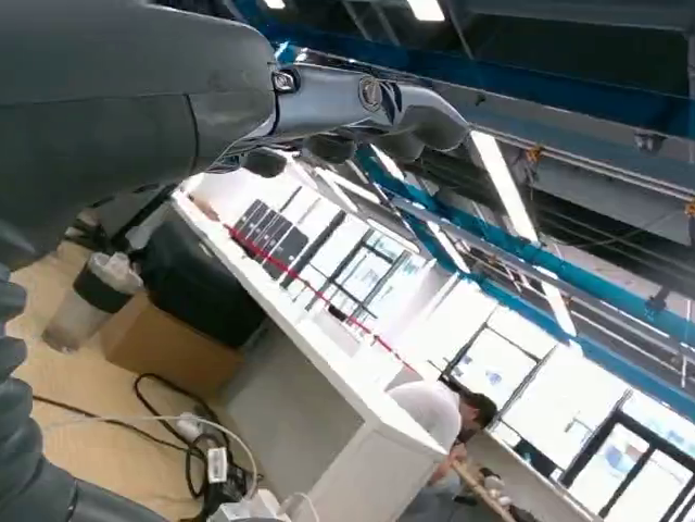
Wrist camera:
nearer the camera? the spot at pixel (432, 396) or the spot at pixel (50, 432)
spot at pixel (50, 432)
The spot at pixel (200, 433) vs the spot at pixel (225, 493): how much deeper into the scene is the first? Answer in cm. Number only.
25
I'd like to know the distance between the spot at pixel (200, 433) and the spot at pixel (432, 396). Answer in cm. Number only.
174
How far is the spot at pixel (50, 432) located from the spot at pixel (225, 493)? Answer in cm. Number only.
22
